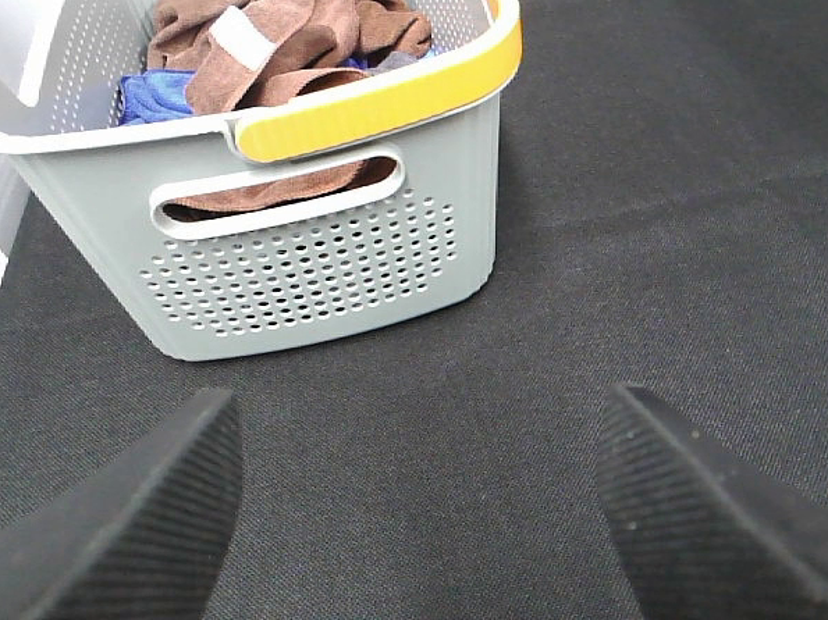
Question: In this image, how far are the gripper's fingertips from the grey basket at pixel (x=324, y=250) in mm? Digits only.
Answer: 262

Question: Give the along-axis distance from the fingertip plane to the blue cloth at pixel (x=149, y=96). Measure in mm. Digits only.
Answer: 404

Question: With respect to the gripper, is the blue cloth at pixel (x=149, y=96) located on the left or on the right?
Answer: left

